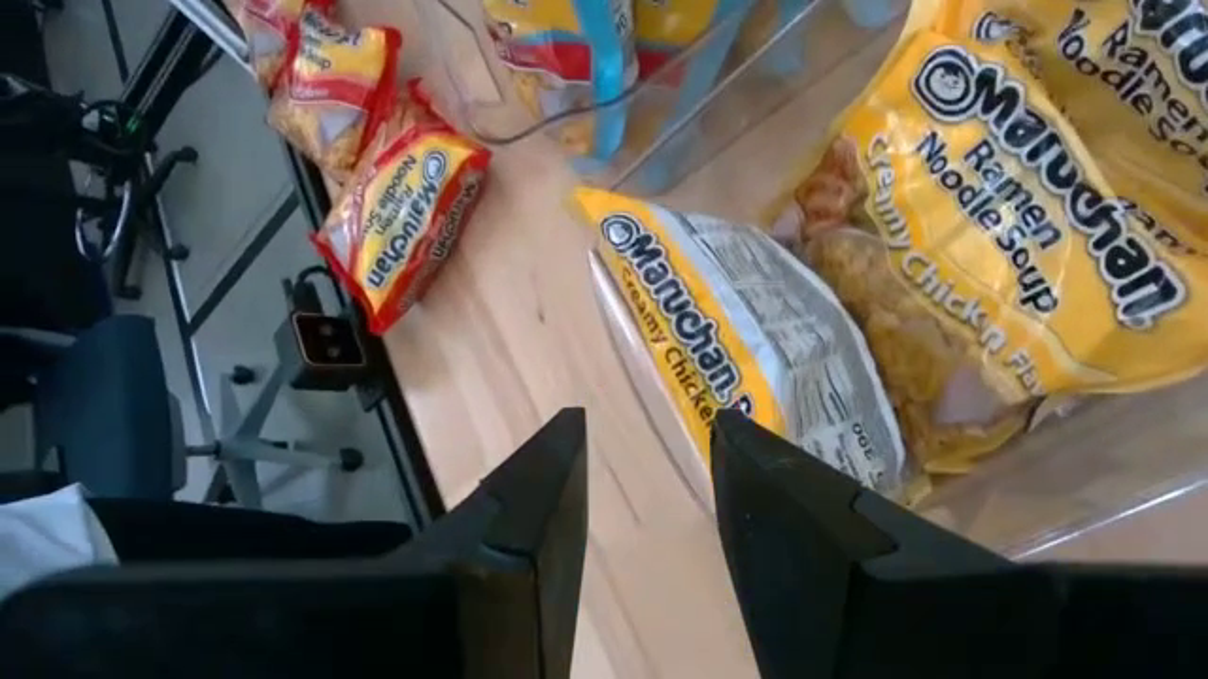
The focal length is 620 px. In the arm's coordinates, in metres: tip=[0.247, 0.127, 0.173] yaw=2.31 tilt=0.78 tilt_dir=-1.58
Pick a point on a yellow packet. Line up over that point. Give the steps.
Yellow packet: at (735, 359)
Where the gripper would land: (817, 438)
Offset right in the image ~ -0.016 m
Offset up in the image ~ 0.023 m
Image right, in the arm's axes = (cos(yaw), sin(yaw)) = (cos(2.31), sin(2.31)) = (-0.674, 0.739)
Image up, in the arm's axes = (-sin(yaw), cos(yaw)) = (-0.739, -0.674)
Move = offset right * image right + offset up * image up = -0.016 * (-0.674, 0.739) + 0.023 * (-0.739, -0.674) = (-0.006, -0.027) m
New position = tip + move = (0.247, 0.127) + (-0.006, -0.027) = (0.241, 0.100) m
Distance to move = sqrt((-0.006)**2 + (-0.027)**2) = 0.028 m
Lined up already (within 0.02 m)? 0.028 >= 0.02, so no
